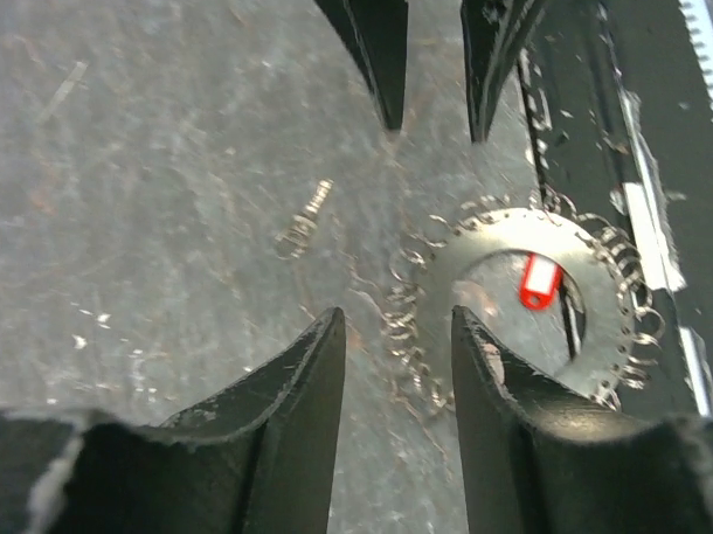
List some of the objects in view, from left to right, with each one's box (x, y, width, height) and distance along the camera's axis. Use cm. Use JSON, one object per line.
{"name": "small metal screw", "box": [276, 180, 57, 79], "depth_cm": 36.3}
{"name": "silver metal ring", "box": [382, 310, 34, 20], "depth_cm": 33.3}
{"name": "silver metal ring", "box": [383, 323, 33, 18], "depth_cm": 33.0}
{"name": "silver metal ring", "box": [386, 283, 32, 22], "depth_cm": 33.7}
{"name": "silver metal ring", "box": [416, 208, 218, 192], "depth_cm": 30.2}
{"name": "silver metal ring", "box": [459, 199, 34, 25], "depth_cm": 34.1}
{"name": "silver metal ring", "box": [542, 187, 35, 32], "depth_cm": 33.2}
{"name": "silver metal ring", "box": [597, 227, 34, 20], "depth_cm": 31.9}
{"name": "silver metal ring", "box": [621, 366, 29, 23], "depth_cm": 29.5}
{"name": "silver metal ring", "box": [629, 333, 34, 34], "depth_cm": 29.9}

